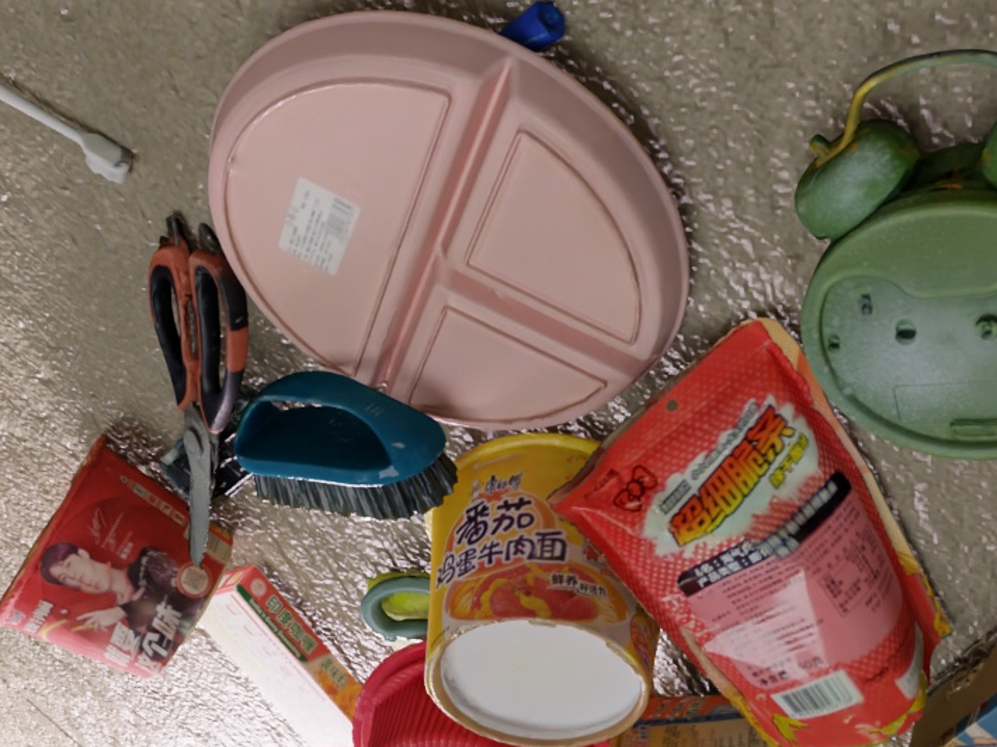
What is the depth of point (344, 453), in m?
0.637
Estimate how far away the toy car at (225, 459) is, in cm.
76.3
